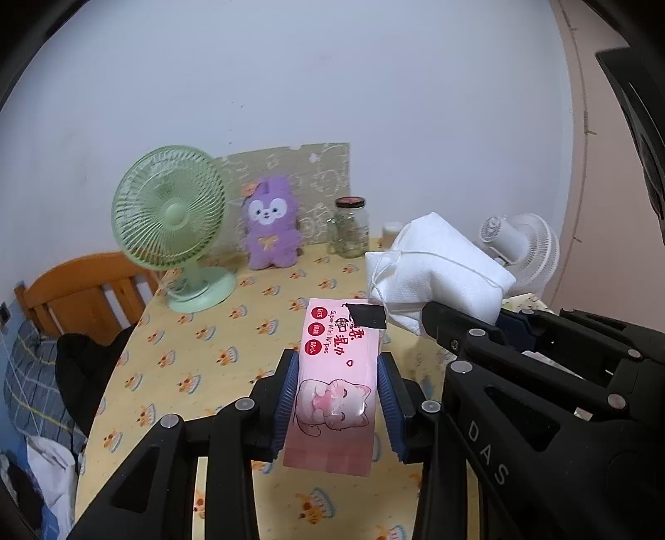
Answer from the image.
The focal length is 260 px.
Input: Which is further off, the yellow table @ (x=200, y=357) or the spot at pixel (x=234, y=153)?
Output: The spot at pixel (x=234, y=153)
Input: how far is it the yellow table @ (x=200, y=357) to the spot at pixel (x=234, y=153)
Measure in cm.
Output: 48.7 centimetres
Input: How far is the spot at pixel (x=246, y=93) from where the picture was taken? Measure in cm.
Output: 46.4 centimetres
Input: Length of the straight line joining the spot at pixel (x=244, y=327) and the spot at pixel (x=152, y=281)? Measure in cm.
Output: 43.9 centimetres
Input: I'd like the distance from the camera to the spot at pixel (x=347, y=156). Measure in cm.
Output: 60.9 centimetres
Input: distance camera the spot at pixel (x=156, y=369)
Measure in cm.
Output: 33.6 centimetres
